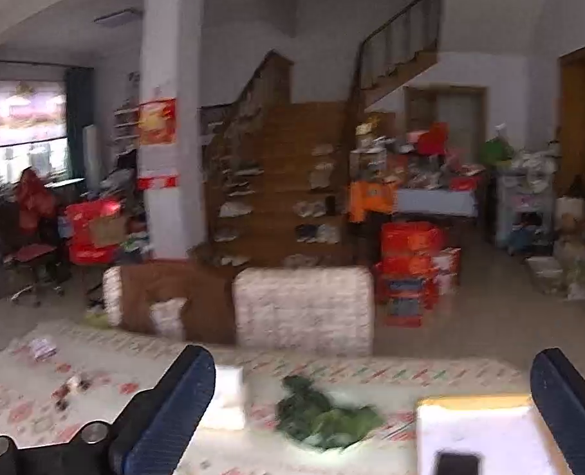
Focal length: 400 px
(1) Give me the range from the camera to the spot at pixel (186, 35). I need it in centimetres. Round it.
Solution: 273 cm
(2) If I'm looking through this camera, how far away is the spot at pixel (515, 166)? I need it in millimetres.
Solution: 3535 mm
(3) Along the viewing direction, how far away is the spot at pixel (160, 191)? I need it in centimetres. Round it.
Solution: 293 cm
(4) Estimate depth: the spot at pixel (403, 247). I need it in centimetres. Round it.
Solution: 248 cm
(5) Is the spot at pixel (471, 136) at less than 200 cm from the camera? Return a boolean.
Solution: false
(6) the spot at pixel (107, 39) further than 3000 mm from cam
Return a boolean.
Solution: true
